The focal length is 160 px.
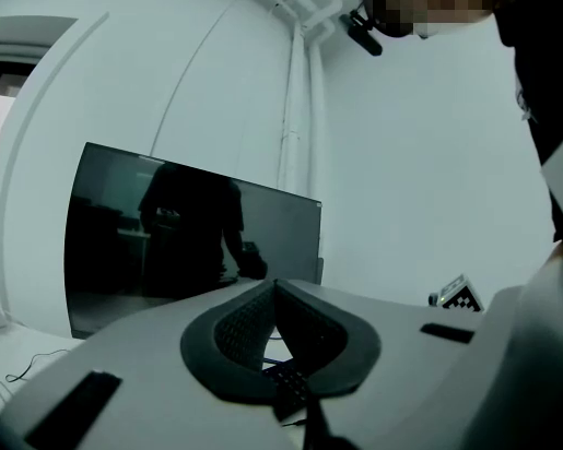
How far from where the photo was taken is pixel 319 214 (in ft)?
1.737

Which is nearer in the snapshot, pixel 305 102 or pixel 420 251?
pixel 420 251

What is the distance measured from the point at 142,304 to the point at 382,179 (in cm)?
105.1

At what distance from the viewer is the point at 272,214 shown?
0.414m

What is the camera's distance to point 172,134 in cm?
42.7

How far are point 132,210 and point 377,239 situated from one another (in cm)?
95.5

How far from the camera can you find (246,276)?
1.225 ft

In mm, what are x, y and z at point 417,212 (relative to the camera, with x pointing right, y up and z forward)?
(647, 44, 663)

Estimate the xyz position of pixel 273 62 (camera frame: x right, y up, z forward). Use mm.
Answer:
(-38, 938, 689)

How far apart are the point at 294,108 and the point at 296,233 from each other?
2.056ft

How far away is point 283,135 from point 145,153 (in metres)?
0.589

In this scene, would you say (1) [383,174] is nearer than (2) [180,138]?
No

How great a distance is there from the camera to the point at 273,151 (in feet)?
2.336

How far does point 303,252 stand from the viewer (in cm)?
48.7

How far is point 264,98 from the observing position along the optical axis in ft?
2.164

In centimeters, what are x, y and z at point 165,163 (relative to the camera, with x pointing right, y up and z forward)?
(-21.8, 11.2, 25.5)

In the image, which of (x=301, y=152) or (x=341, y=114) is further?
(x=341, y=114)

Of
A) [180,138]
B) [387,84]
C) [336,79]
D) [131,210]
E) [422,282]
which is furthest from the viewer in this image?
[336,79]

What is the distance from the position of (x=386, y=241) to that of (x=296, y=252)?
1.863 ft

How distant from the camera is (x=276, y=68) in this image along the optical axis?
2.305 ft

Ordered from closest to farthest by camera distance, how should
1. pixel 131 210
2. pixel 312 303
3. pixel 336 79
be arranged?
pixel 312 303, pixel 131 210, pixel 336 79

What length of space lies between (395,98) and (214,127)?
1.039 meters

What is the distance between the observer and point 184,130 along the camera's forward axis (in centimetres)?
45.2
